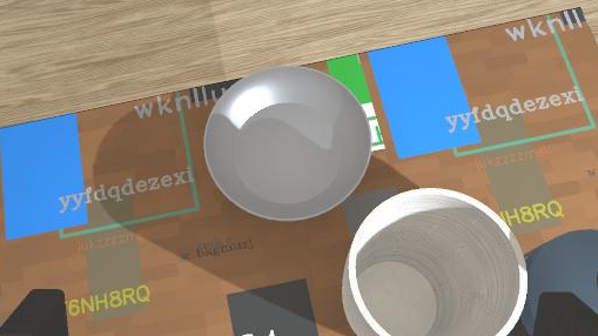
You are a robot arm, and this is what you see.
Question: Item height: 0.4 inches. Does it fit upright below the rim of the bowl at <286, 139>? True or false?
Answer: true

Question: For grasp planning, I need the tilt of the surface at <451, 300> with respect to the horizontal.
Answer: 83 degrees

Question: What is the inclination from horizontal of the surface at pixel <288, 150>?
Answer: 0 degrees

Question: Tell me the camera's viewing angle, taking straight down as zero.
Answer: 21 degrees

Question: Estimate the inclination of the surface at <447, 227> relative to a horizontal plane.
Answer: 87 degrees

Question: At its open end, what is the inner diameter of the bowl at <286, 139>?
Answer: 4.0 inches

